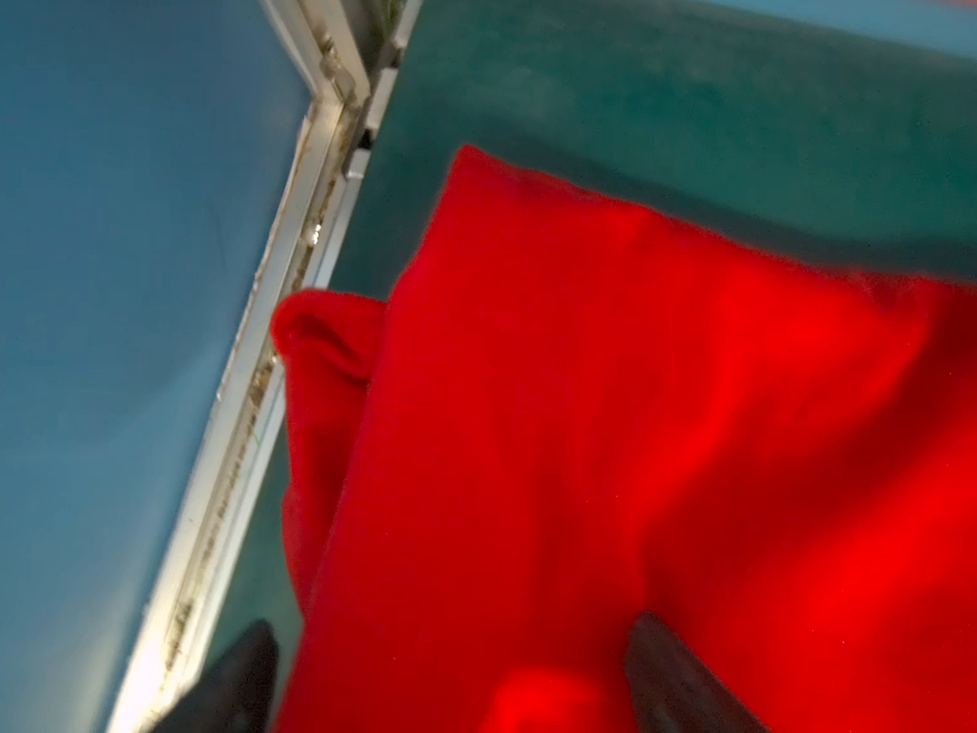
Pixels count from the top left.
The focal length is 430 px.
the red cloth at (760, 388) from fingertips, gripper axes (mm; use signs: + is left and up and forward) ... (-78, 33, 31)
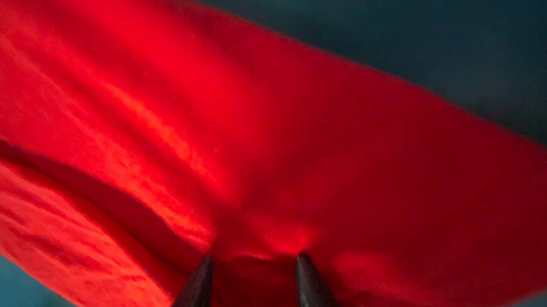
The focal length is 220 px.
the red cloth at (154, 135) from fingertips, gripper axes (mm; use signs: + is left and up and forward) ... (35, 56, 15)
